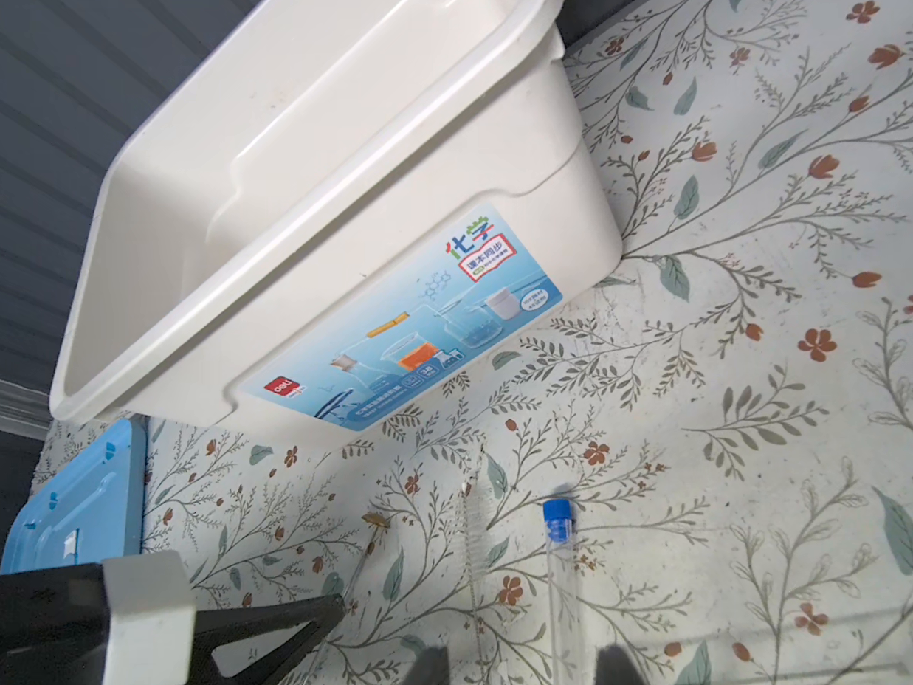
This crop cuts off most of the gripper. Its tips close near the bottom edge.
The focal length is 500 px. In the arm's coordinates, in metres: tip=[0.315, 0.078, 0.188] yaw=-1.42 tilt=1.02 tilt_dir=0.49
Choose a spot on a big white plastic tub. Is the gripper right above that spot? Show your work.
Big white plastic tub: at (355, 208)
Going straight down, the gripper lands at: (695, 664)
Error right in the picture ≈ -0.087 m
Error up in the picture ≈ 0.168 m
Picture right, in the arm's axes = (cos(yaw), sin(yaw)) = (cos(-1.42), sin(-1.42)) = (0.150, -0.989)
Picture up, in the arm's axes = (-sin(yaw), cos(yaw)) = (0.989, 0.150)
Move = error right × picture right + error up × picture up = -0.087 × (0.150, -0.989) + 0.168 × (0.989, 0.150) = (0.153, 0.111) m
New position = tip + move = (0.315, 0.078) + (0.153, 0.111) = (0.468, 0.189) m
Distance to move = √(0.153² + 0.111²) = 0.189 m
Lined up (within 0.02 m)? 0.189 ≥ 0.02, so no
